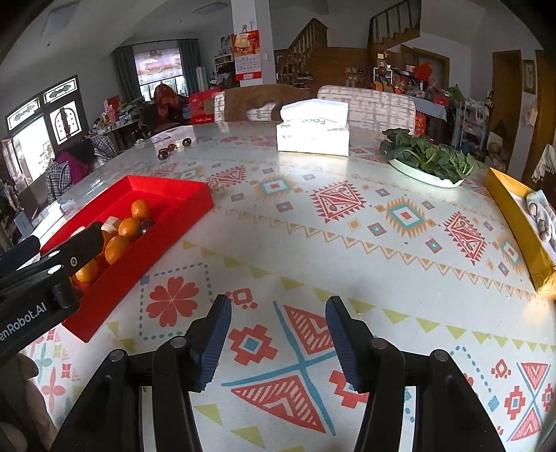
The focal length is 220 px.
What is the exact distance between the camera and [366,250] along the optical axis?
0.663 ft

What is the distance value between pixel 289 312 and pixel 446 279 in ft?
0.509

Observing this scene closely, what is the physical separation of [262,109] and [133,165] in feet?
1.955

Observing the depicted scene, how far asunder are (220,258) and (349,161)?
29.3 cm

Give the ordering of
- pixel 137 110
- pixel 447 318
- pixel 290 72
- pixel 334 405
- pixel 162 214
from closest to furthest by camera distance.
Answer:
pixel 334 405 < pixel 447 318 < pixel 162 214 < pixel 137 110 < pixel 290 72

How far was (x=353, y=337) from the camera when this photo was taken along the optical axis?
0.076 metres

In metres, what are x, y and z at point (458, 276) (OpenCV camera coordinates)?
(0.181, 0.047, 0.162)

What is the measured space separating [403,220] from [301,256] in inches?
5.39

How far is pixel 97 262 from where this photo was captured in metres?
0.207

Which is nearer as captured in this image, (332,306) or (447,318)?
(332,306)

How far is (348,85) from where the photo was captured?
271.9cm

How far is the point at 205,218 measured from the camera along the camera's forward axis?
26.3 cm

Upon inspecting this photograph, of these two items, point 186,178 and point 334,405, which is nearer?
point 334,405

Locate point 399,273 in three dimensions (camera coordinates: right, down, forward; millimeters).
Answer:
(112, 41, 176)

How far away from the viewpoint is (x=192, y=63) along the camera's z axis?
16.034 ft

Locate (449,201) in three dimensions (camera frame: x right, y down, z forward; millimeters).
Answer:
(266, -43, 264)

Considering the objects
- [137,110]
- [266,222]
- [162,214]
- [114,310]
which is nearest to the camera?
[114,310]

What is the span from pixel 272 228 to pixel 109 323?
0.654 feet

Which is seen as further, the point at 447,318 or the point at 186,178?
the point at 186,178

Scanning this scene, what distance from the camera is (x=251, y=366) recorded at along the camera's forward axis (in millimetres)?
125

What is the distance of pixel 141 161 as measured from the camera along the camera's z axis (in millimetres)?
524

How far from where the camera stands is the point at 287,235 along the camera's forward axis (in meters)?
0.227

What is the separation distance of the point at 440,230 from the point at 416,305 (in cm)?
12.4
